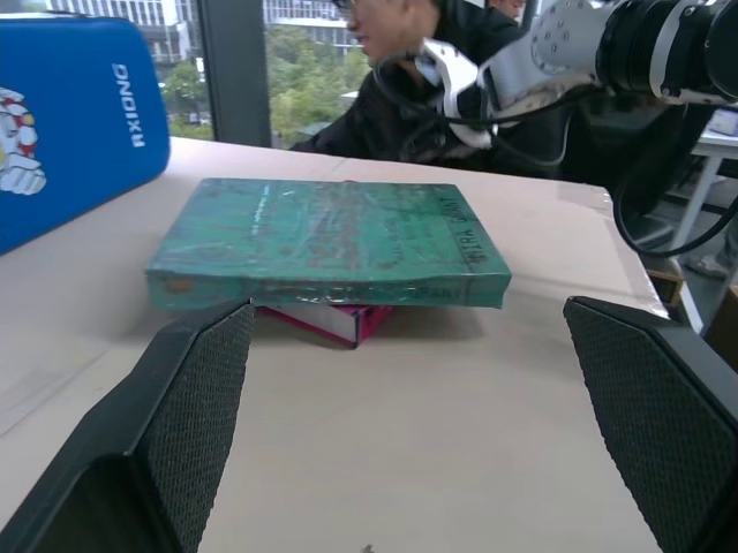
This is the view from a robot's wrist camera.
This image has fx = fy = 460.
Q1. Which is nearest the camera out of the point at <329, 133> and the point at <283, 358>?
A1. point at <283, 358>

Q2. The point at <678, 346> is how far from the point at <364, 233> (centimeters)? Roughly is fine. Leave out the unit.
A2. 27

Q3. Please compare the point at <678, 346> and the point at <27, 455> and say which is nearer to the camera.
A3. point at <678, 346>

Q4. Less than 20 cm between the lens and the point at <364, 233>?
A4. No

Q5. What's the camera depth reading for the point at <290, 360> (centimeters)? Roughly is fine. Leave out the unit.
A5. 29

Q6. What's the depth of the point at <322, 209> in this frame (centimeters)? Roughly is fine. Leave out the unit.
A6. 37

Q7. Could you tell me how far apart the point at <329, 133> and the point at <322, 209> really are (centimeters)? Roughly is fine. Leave out the unit.
A7. 53

